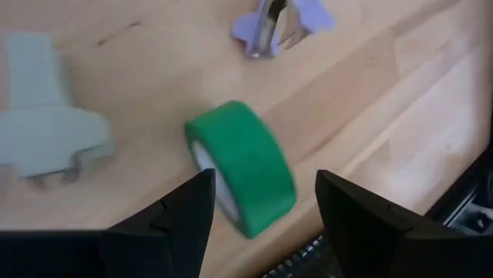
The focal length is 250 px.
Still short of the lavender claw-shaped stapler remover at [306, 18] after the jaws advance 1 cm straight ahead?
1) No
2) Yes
2
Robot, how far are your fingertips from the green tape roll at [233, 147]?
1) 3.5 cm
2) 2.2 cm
2
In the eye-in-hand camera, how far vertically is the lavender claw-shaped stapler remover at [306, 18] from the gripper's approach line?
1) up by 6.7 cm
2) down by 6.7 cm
1
